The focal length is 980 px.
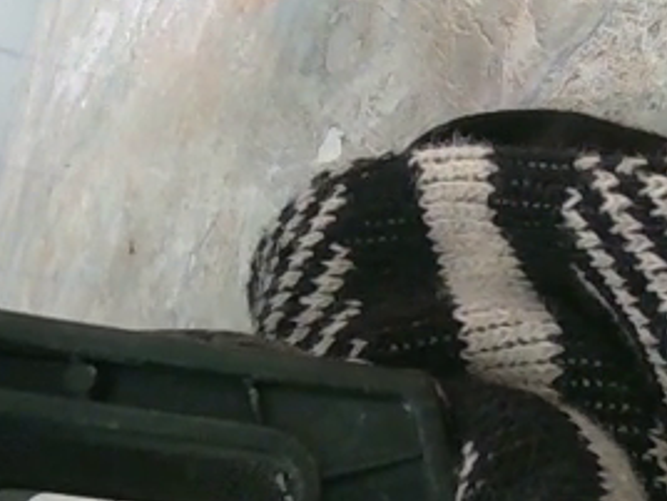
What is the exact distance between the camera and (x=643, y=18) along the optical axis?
0.14 meters

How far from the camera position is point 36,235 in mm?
474

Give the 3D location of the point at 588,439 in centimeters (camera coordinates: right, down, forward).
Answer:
(2.3, 1.7, 8.5)

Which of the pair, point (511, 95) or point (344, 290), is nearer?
point (344, 290)

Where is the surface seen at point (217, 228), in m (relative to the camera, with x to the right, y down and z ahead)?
(-0.030, -0.006, 0.273)

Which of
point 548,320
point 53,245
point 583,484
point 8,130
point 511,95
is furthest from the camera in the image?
point 8,130

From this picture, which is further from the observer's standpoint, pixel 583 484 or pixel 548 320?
pixel 548 320

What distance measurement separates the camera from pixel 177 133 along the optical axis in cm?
32.0

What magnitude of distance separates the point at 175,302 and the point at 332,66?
3.81 inches

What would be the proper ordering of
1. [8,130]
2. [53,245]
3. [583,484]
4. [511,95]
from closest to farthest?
1. [583,484]
2. [511,95]
3. [53,245]
4. [8,130]

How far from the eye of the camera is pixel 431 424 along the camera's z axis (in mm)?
88

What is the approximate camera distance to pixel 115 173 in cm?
37.4

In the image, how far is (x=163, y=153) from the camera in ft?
1.08

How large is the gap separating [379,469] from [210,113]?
0.722 ft

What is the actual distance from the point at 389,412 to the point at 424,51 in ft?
0.38

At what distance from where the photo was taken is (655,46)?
5.23 inches

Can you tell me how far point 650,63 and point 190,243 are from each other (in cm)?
17.9

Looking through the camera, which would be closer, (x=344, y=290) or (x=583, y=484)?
(x=583, y=484)

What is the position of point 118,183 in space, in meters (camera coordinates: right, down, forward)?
(-0.075, -0.024, 0.371)

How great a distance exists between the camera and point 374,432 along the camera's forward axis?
0.09m

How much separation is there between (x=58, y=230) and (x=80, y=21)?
106 mm

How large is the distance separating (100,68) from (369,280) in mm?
339

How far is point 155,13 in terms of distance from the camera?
0.37 metres
